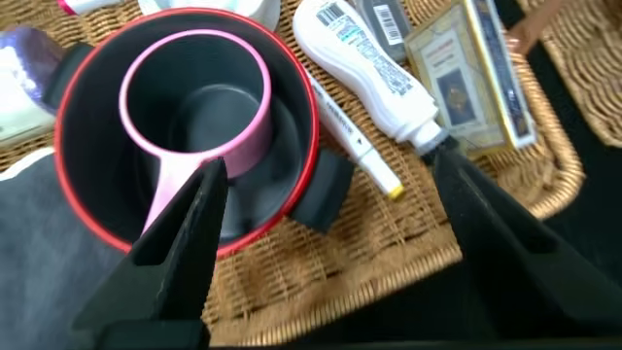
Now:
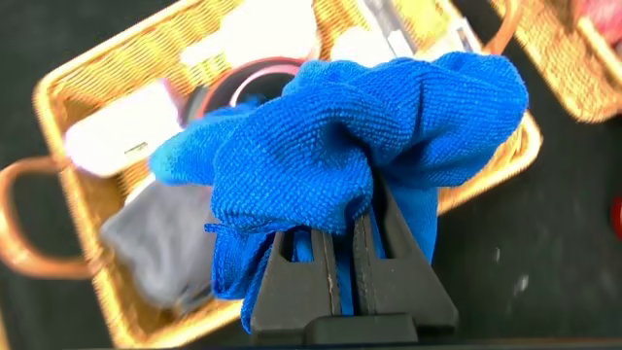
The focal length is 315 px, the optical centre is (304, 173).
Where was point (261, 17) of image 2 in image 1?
out of view
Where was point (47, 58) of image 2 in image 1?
out of view
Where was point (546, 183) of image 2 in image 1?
[561, 224]
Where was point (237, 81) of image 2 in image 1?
[138, 43]
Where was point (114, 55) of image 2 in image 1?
out of view
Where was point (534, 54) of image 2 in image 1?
[554, 54]
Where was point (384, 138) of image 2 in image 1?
moved
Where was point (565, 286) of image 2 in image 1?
out of view
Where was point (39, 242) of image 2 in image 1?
out of view
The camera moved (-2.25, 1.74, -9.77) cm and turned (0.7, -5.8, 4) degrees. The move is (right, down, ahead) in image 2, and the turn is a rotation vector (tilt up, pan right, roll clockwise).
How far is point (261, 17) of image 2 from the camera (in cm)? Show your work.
Same point in image 1: out of view, so can't triangulate
Estimated depth ≈ 32.9 cm
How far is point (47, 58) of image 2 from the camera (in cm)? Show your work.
Same point in image 1: out of view, so can't triangulate
Estimated depth ≈ 40.4 cm
